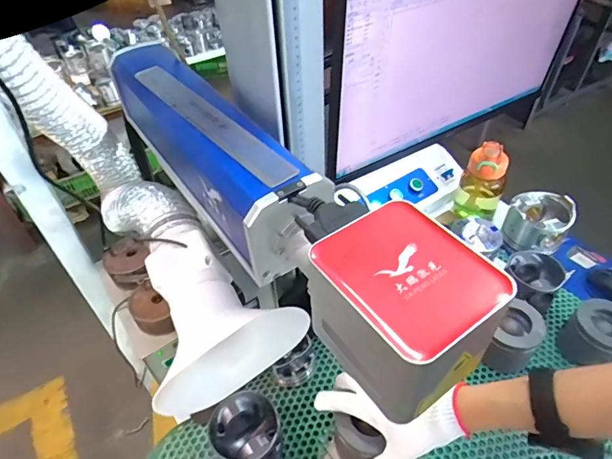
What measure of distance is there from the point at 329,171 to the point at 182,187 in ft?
0.679

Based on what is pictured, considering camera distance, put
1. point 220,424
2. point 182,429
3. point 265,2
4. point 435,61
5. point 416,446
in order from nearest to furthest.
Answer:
point 265,2
point 416,446
point 220,424
point 182,429
point 435,61

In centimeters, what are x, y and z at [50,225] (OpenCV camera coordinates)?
(-35.6, -0.5, 60.9)

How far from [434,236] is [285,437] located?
424 millimetres

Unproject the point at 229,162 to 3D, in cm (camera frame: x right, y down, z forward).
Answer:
(-7.6, -6.6, 43.1)

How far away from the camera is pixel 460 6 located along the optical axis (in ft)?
3.017

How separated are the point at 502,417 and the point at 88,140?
69.6cm

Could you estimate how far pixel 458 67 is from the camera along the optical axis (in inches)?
43.86

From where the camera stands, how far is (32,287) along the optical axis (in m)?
2.116

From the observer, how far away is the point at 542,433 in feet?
1.422

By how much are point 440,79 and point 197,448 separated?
1.074m

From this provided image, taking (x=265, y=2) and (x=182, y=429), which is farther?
(x=182, y=429)

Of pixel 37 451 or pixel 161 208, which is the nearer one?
pixel 161 208

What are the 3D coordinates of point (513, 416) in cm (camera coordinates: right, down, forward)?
(21.3, 19.1, 43.8)

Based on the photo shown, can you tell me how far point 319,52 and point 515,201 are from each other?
0.550 m

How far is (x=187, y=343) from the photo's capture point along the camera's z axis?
18.69 inches

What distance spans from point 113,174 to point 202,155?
1.291 ft

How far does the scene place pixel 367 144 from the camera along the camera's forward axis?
2.105 feet

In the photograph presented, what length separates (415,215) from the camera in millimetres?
339

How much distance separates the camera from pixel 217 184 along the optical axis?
43.9cm

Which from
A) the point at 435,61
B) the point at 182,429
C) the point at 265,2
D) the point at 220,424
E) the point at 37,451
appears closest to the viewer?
the point at 265,2

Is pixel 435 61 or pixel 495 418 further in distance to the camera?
pixel 435 61

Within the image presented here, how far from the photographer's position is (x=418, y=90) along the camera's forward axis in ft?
4.227
